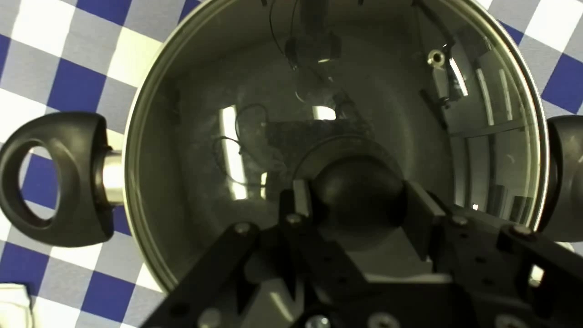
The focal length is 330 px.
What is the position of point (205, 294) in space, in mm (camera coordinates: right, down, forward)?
(-23, 34, 87)

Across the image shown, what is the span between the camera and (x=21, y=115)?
0.963ft

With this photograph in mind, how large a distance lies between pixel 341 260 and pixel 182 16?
10.53 inches

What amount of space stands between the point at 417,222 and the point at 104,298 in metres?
0.317

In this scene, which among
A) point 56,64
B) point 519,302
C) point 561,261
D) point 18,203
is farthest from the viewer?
point 56,64

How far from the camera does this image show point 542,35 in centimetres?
30.1

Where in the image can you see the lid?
[328, 113]

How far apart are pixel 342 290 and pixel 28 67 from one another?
0.334 metres

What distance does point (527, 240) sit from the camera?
4.47 inches

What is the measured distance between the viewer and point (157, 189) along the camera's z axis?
0.705 feet

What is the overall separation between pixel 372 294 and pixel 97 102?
11.75 inches

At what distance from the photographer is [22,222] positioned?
19.6cm

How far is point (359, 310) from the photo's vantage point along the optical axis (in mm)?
75

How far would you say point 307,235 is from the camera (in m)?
0.114

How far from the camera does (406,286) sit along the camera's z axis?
0.095 meters

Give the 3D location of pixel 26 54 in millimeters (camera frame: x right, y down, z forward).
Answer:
(-226, -94, 284)

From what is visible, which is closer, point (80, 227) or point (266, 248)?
point (266, 248)

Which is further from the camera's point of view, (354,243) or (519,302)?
(354,243)
